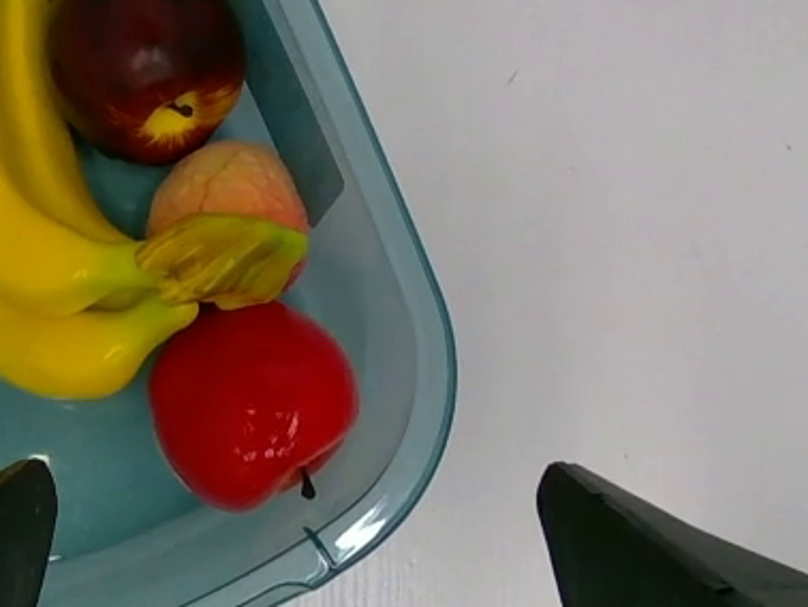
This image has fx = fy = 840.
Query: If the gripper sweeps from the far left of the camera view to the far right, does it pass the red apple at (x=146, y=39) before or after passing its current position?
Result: Before.
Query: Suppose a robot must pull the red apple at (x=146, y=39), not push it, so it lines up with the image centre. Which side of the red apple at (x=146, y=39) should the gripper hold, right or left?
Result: Right.
